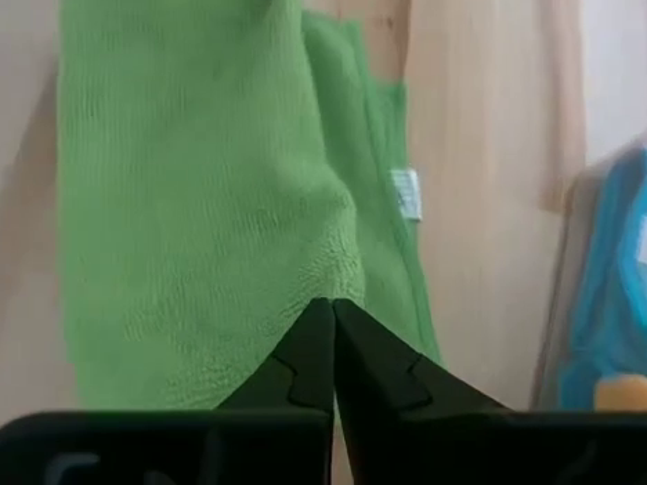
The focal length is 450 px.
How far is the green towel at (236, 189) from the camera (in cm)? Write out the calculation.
Real size ~ 10.2 cm
Opposite edges: (60, 204), (390, 176)
Size in pixels = sqrt((390 - 60)**2 + (204 - 176)**2) = 331 px
Distance = focal length * real size / size in pixels = 450 * 10.2 / 331 = 13.9 cm
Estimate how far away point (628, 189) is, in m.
0.185
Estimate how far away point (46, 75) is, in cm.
16.9
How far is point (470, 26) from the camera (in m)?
0.218
